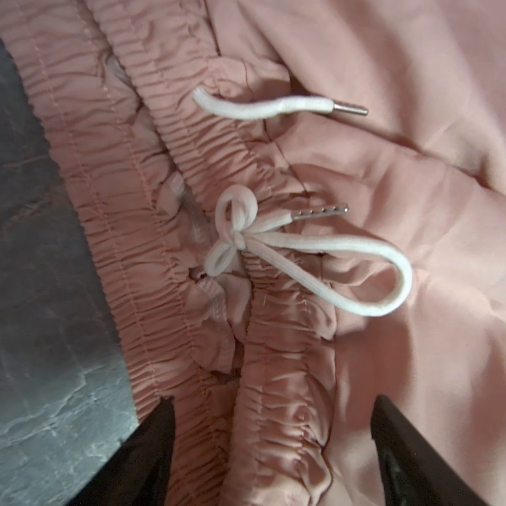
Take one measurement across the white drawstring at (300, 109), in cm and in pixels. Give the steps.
Actual size: about 7.0 cm
Edge pixels: (195, 102), (366, 114)
Size in the image = sqrt((366 - 195)^2 + (114 - 102)^2) = 171 px
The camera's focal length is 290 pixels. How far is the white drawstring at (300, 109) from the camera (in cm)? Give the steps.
Depth = focal length * actual size / size in the image = 290 * 7.0 / 171 = 11.9 cm
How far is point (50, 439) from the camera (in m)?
0.119
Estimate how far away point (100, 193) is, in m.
0.116
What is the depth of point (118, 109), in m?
0.114
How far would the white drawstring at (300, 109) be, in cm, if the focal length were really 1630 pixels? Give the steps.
Depth = focal length * actual size / size in the image = 1630 * 7.0 / 171 = 66.7 cm
